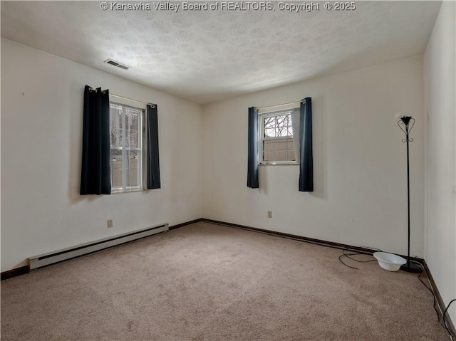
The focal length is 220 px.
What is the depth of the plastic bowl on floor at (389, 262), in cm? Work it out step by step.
Opposite edges: (373, 253), (406, 262)
Real span: about 40.7 cm
Apparent span = sqrt((406 - 373)^2 + (262 - 253)^2) = 34 px
Depth = focal length * real span / apparent span = 220 * 40.7 / 34 = 263.4 cm
